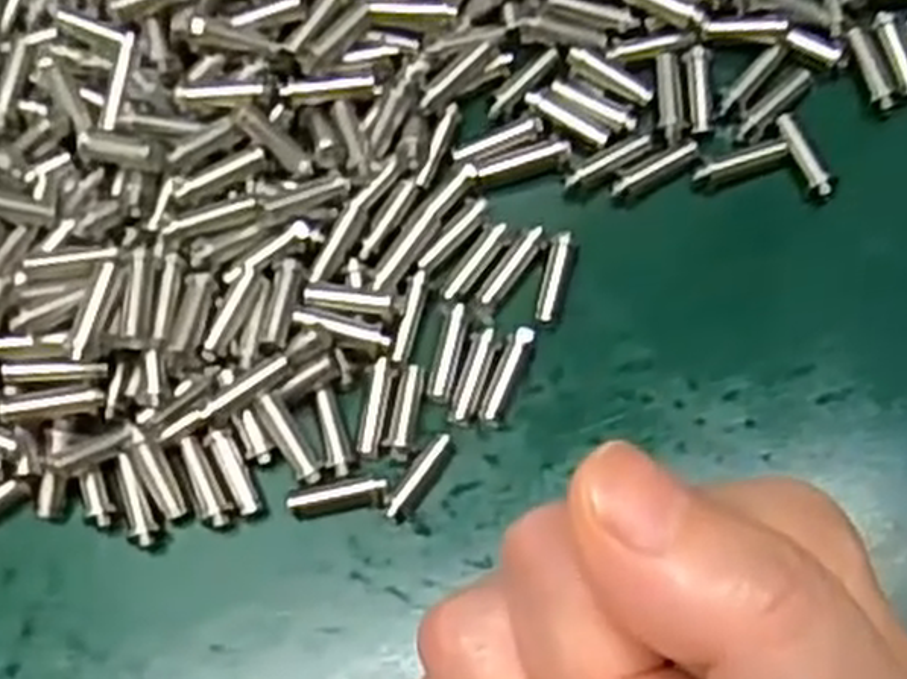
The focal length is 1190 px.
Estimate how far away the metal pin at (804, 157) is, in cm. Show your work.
Endpoints: (776, 119), (827, 199)
Real span ≈ 2.0 cm
Span in pixels = √((827 − 776)² + (199 − 119)²) = 95 px
Depth = focal length × real span ÷ span in pixels = 1190 × 2.0 ÷ 95 = 25.1 cm
